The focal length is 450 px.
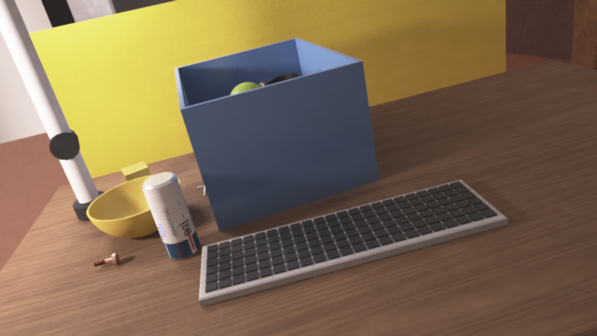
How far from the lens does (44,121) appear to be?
2.737 ft

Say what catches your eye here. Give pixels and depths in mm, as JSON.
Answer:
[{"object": "can", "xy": [171, 215], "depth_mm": 676}, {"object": "bolt", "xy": [112, 260], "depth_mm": 726}, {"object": "keyboard", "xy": [343, 240], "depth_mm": 643}, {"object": "bowl", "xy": [123, 207], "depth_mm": 871}]

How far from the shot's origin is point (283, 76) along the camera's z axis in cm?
93.0

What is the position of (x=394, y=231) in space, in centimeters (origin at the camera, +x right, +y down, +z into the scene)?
(13.7, 8.9, 63.8)

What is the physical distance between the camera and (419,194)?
0.715 meters

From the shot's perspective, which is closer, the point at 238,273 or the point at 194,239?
the point at 238,273

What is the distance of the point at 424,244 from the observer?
2.020 feet

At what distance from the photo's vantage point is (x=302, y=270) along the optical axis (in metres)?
0.604

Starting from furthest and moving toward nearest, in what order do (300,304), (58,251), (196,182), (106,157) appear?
1. (106,157)
2. (196,182)
3. (58,251)
4. (300,304)

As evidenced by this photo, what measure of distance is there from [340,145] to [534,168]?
1.068ft

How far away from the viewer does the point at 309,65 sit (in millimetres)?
1024

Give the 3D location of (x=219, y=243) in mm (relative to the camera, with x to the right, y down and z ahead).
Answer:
(-123, 118, 701)

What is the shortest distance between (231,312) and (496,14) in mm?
1284

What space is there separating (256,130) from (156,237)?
267mm

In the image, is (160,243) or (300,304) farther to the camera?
(160,243)

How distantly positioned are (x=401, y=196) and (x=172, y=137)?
0.852 metres

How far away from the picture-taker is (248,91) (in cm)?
69.7

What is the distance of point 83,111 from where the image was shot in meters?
1.282
